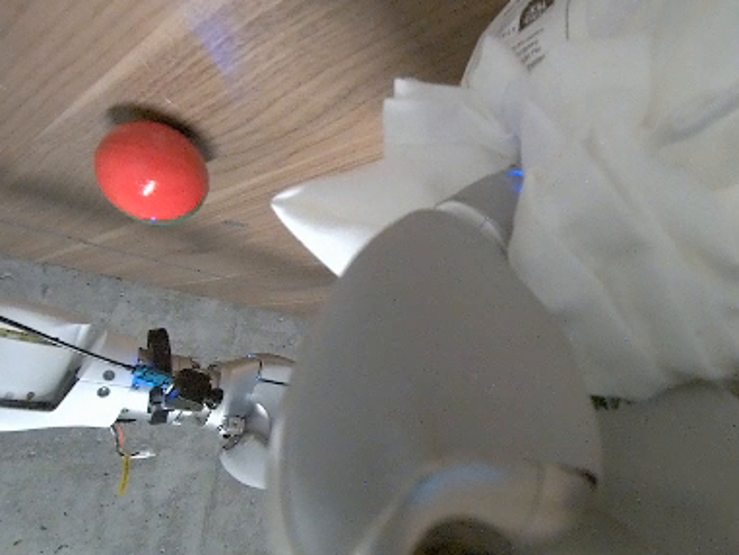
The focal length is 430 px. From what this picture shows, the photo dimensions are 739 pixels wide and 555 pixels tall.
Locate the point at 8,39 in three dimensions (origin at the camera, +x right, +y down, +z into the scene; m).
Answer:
(-0.166, -0.103, 0.256)

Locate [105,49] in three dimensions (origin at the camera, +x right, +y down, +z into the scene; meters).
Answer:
(-0.122, -0.100, 0.248)

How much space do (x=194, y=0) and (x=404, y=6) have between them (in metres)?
0.09

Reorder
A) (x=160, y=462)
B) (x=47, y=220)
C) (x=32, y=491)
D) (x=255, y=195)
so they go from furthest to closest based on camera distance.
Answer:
1. (x=160, y=462)
2. (x=32, y=491)
3. (x=47, y=220)
4. (x=255, y=195)

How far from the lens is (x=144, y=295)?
90.8 cm

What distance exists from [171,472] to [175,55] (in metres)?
0.85

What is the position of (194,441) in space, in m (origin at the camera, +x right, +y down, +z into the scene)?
(-0.335, 0.307, 0.949)

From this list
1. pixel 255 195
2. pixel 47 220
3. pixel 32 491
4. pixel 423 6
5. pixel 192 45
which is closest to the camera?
pixel 423 6

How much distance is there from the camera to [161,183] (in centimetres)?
28.8

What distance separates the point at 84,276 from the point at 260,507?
0.56 metres

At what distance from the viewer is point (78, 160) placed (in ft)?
1.27

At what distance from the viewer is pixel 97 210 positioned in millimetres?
501

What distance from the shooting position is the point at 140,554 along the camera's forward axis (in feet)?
2.82

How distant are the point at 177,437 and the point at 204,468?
84mm

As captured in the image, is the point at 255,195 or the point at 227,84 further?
the point at 255,195

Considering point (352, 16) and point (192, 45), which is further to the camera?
point (192, 45)

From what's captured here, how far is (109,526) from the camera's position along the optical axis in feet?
2.73

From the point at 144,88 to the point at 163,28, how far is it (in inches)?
2.31

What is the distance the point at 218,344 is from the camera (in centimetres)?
99.9

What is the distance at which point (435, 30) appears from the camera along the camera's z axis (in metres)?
0.19

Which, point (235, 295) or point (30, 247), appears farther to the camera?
point (235, 295)

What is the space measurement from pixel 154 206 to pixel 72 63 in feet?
0.24

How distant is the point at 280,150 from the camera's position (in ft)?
1.04
